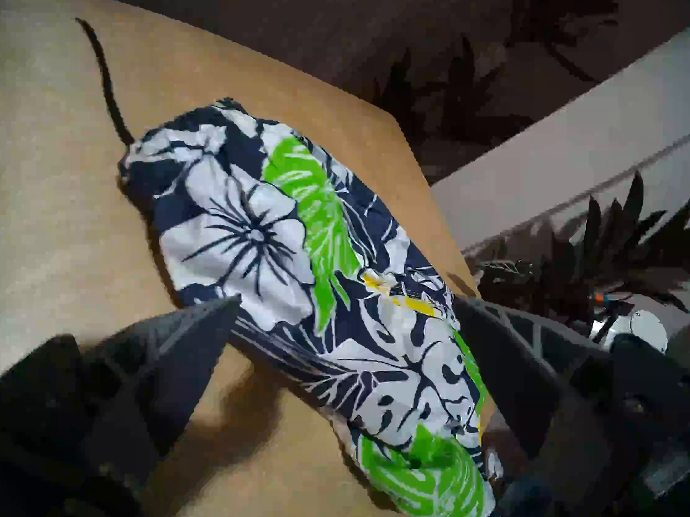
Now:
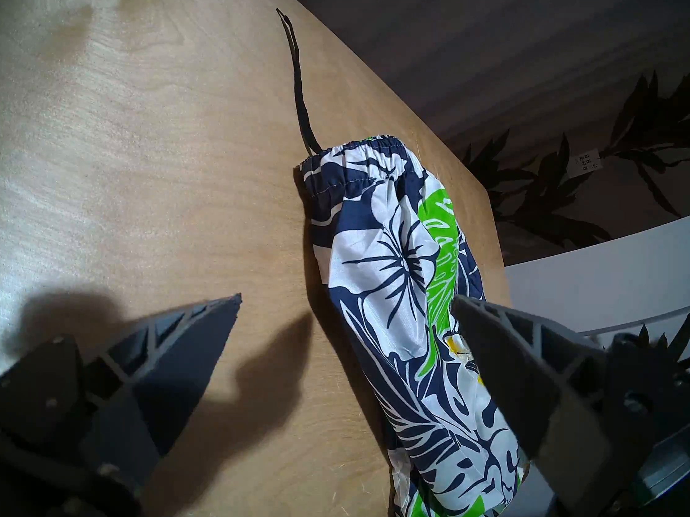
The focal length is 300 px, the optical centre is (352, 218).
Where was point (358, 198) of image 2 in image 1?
[171, 190]
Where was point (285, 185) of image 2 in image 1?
[110, 197]
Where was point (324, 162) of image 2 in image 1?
[129, 163]
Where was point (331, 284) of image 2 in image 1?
[178, 287]
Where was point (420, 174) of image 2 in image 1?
[252, 133]
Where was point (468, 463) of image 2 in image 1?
[389, 399]
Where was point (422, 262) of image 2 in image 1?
[279, 224]
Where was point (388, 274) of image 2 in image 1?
[234, 254]
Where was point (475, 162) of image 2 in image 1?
[388, 88]
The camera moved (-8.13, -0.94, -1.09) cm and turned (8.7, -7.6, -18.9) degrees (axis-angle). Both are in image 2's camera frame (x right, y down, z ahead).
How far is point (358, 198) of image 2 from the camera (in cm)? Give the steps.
In image 1: (171, 190)
Lens distortion: too large to triangulate
Estimated depth ≈ 19.6 cm
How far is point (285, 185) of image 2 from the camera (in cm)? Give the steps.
In image 1: (110, 197)
Lens distortion: too large to triangulate
Estimated depth ≈ 22.0 cm
